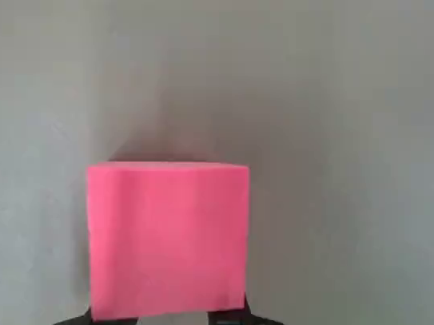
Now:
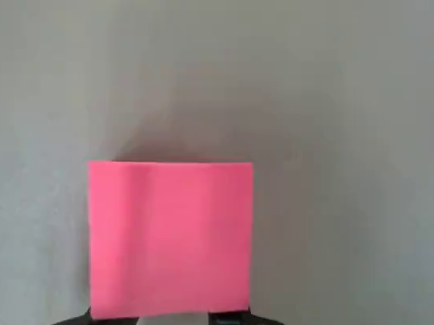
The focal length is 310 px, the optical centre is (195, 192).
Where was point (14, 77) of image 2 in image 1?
out of view
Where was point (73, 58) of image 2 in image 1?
out of view
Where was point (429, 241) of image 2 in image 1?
[424, 150]
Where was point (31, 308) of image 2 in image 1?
[25, 204]
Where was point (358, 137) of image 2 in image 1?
[356, 39]
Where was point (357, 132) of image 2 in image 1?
[355, 33]
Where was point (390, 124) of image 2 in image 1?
[388, 26]
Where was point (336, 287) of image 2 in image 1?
[333, 192]
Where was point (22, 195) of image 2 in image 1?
[12, 83]
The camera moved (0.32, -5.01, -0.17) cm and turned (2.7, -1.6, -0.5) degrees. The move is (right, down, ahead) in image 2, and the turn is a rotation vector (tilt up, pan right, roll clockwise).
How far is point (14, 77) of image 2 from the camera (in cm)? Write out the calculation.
Same point in image 1: out of view, so can't triangulate
Depth ≈ 15.7 cm
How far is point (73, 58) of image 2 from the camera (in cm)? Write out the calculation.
Same point in image 1: out of view, so can't triangulate
Depth ≈ 16.1 cm
